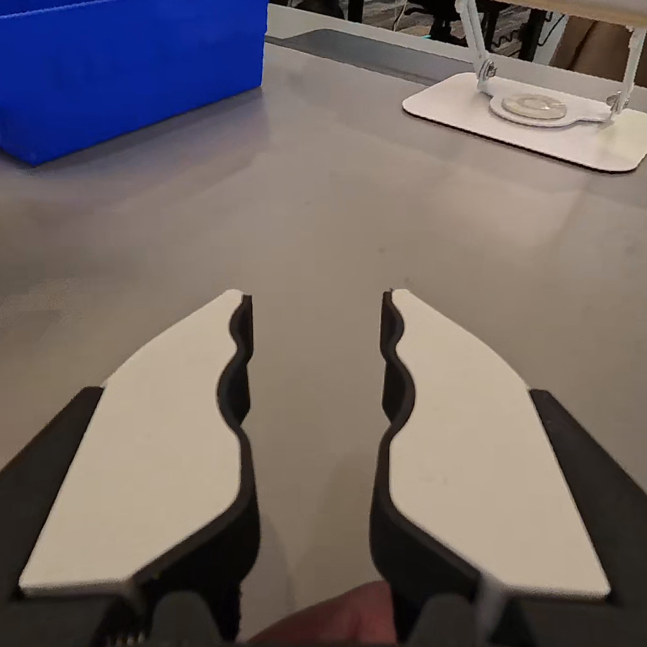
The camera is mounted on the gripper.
Q: I want to know how far pixel column 22, row 96 is from the camera.
1: 0.17 m
2: 0.36 m
A: 2: 0.36 m
Q: From the camera, how far is the white stand at column 534, row 122?
1: 0.29 m
2: 0.49 m
3: 0.81 m
A: 2: 0.49 m
Q: Guess how far pixel column 194, row 132 is from the lens.
1: 0.29 m
2: 0.46 m
A: 2: 0.46 m
Q: How far is pixel column 407, row 105 located from pixel column 190, row 413?
1: 0.15 m
2: 0.28 m
3: 0.08 m
4: 0.51 m
A: 4: 0.51 m
